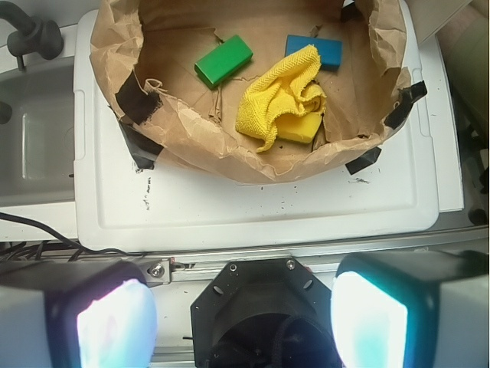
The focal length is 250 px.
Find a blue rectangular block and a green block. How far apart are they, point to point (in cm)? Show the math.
Blue rectangular block: pixel (329, 47), depth ~ 26.9 cm
Green block: pixel (232, 54), depth ~ 27.1 cm
Difference across the image ~ 10.7 cm
Depth difference = 27.1 - 26.9 = 0.2 cm
Total distance = sqrt(difference across the image**2 + depth difference**2) = sqrt(10.7**2 + 0.2**2) = 10.7 cm
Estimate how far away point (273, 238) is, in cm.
27.4
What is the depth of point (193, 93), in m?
0.283
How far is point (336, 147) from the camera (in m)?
0.156
